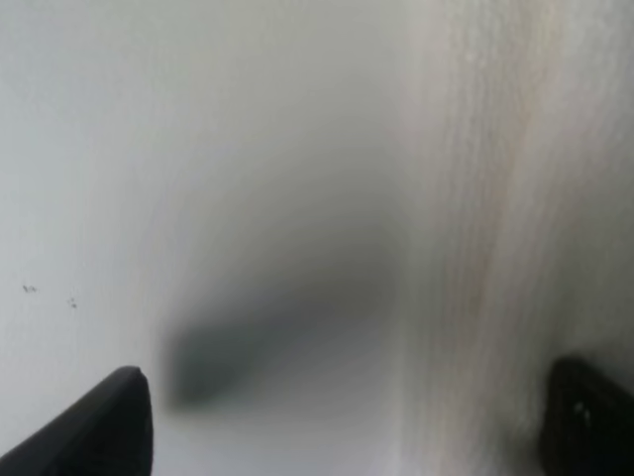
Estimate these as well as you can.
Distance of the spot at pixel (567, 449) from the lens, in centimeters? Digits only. 10.2
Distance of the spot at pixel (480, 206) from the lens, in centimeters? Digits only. 10.9
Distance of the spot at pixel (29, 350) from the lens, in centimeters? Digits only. 12.9
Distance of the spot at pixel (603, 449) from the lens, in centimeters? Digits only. 9.1
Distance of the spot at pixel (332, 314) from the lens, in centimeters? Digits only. 12.2
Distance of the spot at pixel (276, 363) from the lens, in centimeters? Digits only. 12.6
